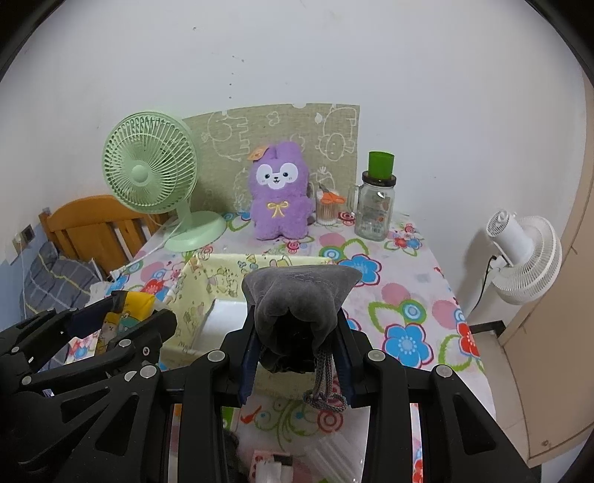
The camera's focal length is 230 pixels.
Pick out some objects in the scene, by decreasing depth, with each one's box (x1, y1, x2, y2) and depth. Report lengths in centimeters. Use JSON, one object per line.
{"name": "orange scissors", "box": [319, 183, 346, 205], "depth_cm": 48.4}
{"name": "purple plush toy", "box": [249, 142, 314, 240], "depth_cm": 46.5}
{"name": "glass mason jar", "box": [347, 171, 396, 241], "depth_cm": 43.5}
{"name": "yellow storage box", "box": [160, 252, 331, 369], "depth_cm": 32.2}
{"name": "green electric fan", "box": [102, 111, 226, 252], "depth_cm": 31.8}

